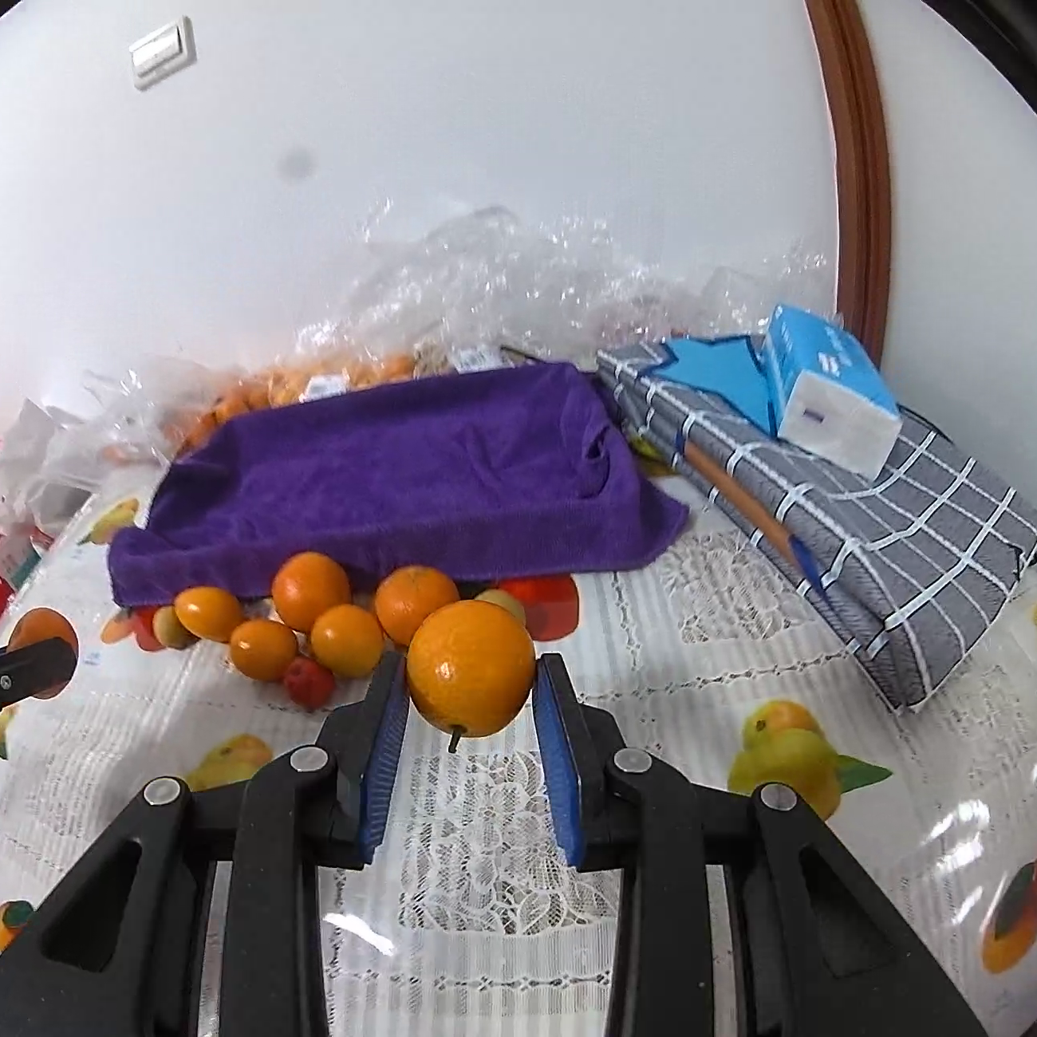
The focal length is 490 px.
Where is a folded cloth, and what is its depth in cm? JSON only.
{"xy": [877, 543], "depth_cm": 20.0}
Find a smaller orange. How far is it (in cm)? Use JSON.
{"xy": [471, 667], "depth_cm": 10.8}
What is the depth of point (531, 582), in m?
0.261
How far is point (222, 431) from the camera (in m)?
0.415
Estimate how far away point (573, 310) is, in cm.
45.7
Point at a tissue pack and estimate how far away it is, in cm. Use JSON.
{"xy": [830, 400], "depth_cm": 24.3}
